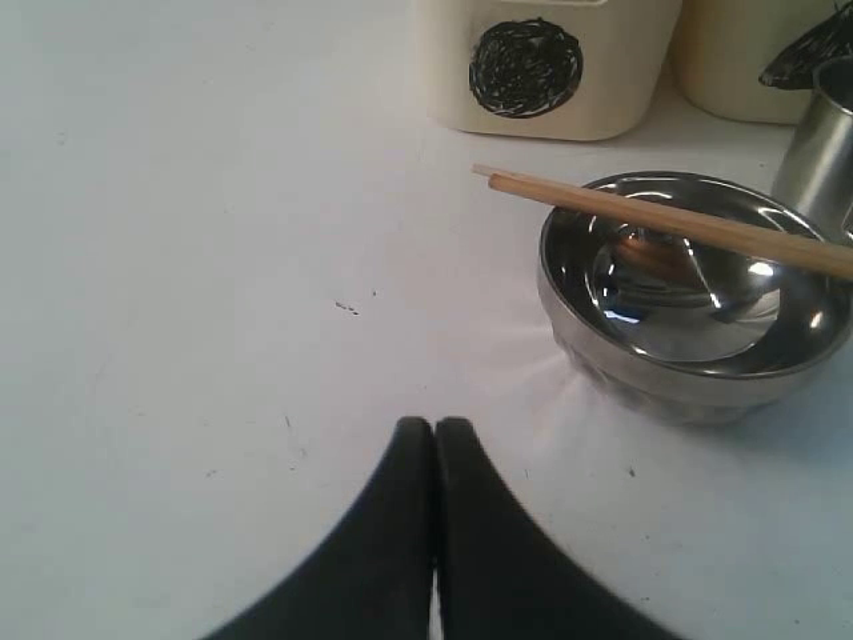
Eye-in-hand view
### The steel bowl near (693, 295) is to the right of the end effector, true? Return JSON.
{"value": true}

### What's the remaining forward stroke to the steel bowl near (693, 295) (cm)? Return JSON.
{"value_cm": 15.6}

